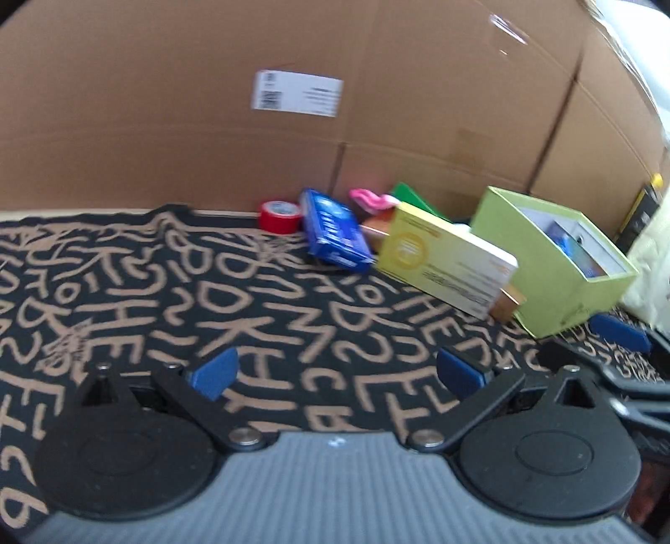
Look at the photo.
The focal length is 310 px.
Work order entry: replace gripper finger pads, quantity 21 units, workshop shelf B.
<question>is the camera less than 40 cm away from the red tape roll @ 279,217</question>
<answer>yep</answer>
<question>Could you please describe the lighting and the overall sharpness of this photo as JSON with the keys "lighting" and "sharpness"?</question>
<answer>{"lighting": "soft indoor light, brighter at the upper right", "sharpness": "slightly soft, with fine text hard to read"}</answer>
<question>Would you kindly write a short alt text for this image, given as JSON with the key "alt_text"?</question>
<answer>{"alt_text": "A gripper facing a group of small colourful items on a black cloth patterned with letters"}</answer>
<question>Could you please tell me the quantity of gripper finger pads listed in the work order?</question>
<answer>The work order lists 21 units of gripper finger pads.</answer>
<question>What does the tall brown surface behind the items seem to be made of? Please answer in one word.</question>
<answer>Cardboard</answer>
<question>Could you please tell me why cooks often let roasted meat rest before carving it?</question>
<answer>Resting helps the meat hold on to more of its juices when it is carved.</answer>
